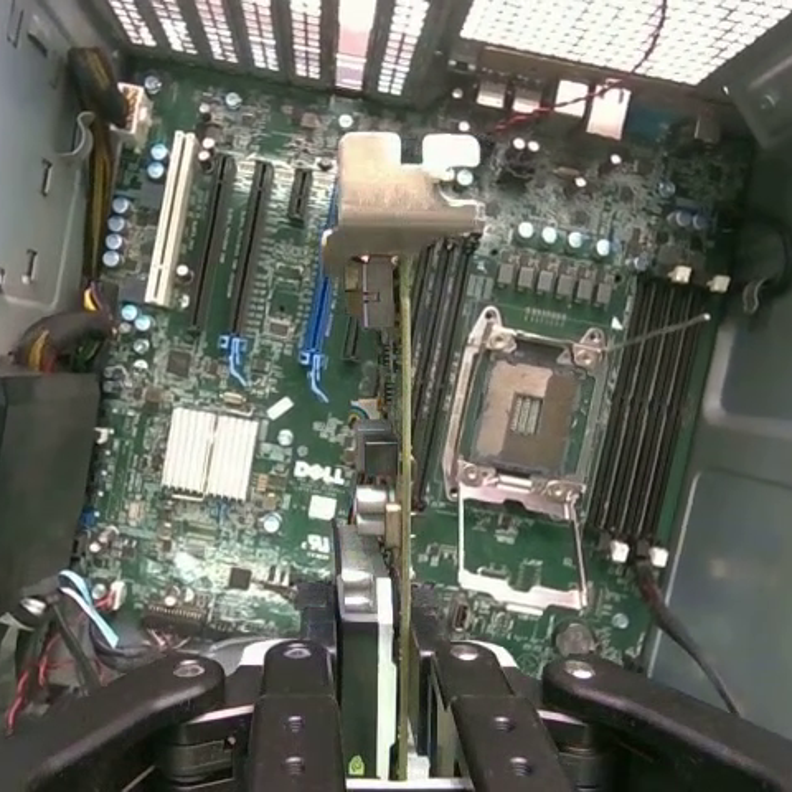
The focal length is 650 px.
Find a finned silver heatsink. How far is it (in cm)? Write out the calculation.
Position in the image: (208, 457)
Edges: (168, 447), (251, 461)
Size in pixels = sqrt((251 - 168)^2 + (461 - 447)^2) = 84 px
Actual size: about 4.3 cm
Distance = focal length * actual size / size in pixels = 650 * 4.3 / 84 = 33.3 cm
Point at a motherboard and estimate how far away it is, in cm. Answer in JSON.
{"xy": [565, 329], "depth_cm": 33.9}
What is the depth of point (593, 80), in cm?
30.3
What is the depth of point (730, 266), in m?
0.338
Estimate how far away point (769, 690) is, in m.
0.260
